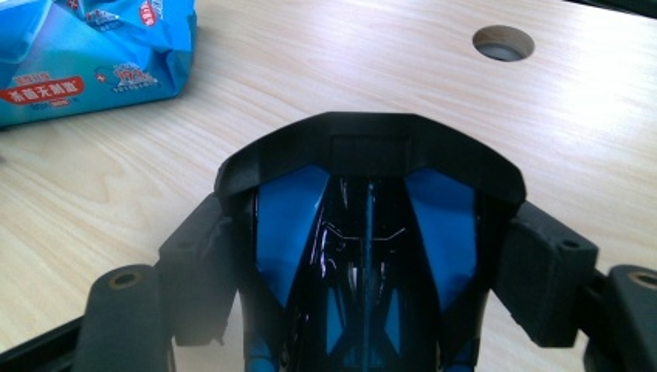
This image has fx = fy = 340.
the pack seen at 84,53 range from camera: 232 mm
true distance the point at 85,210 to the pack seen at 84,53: 108 mm
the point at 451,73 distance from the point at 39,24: 296 mm
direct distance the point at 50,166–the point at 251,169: 253 mm
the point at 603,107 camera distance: 238 mm
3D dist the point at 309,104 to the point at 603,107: 212 mm
